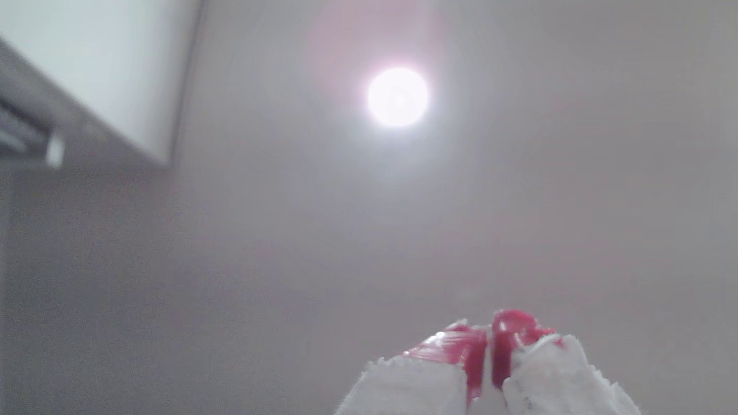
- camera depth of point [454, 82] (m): 0.934
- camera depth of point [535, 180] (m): 0.899
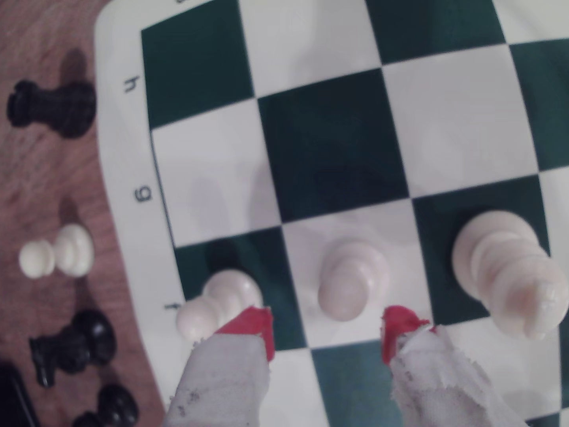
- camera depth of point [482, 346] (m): 0.127
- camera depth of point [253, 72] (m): 0.140
